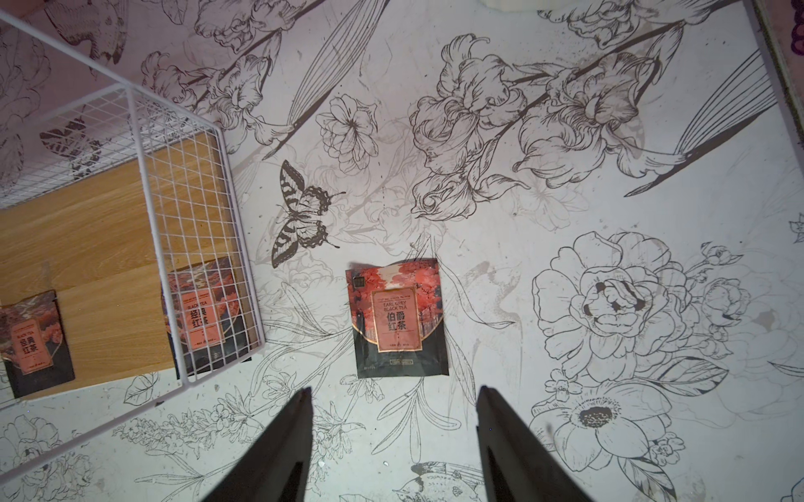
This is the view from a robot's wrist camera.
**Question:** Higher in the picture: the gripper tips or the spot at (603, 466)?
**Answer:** The gripper tips.

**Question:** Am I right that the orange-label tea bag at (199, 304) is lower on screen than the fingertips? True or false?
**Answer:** False.

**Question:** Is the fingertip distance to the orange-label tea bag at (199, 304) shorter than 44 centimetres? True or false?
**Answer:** True.

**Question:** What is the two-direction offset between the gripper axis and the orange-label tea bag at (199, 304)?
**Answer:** Left by 17.8 centimetres, down by 6.9 centimetres.

